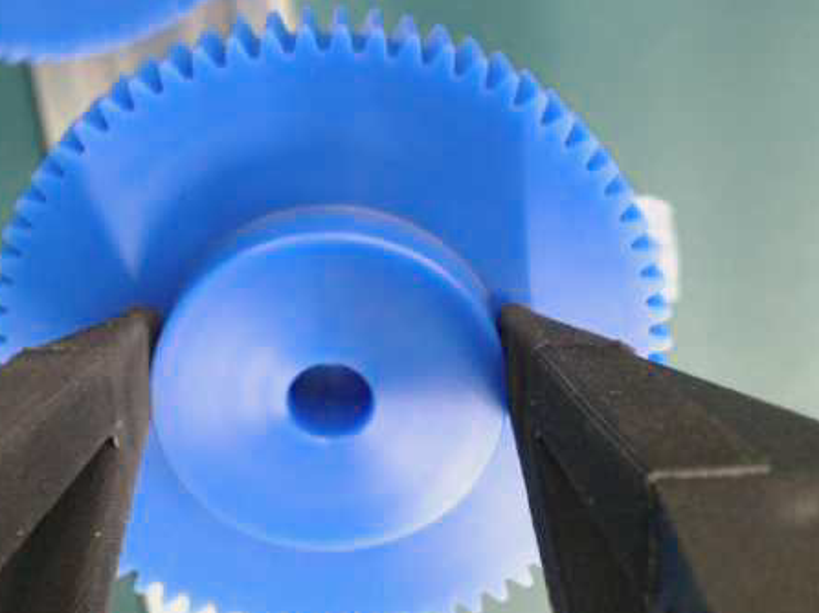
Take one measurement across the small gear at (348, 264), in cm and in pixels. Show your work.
Real span ≈ 9.8 cm
Edges: (156, 581), (480, 47)
Apparent span = √((480 − 156)² + (581 − 47)²) = 625 px
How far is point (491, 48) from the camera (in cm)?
29.9
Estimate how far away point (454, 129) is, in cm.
16.3
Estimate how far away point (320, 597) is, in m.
0.187
